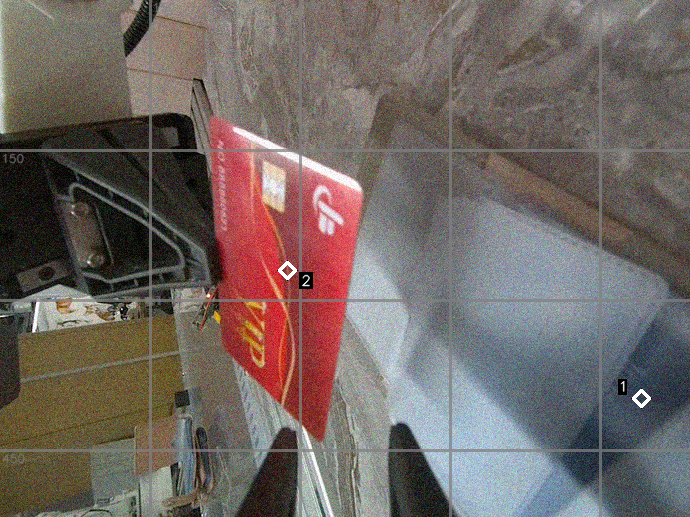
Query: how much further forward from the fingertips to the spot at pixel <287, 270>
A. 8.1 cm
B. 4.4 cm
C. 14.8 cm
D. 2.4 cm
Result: D.
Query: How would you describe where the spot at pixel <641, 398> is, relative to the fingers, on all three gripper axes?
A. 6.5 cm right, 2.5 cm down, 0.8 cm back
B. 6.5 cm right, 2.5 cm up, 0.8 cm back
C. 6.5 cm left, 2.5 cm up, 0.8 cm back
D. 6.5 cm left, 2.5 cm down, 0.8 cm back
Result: B.
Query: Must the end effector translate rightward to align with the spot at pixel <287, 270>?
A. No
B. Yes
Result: A.
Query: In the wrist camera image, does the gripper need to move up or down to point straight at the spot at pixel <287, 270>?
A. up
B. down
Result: A.
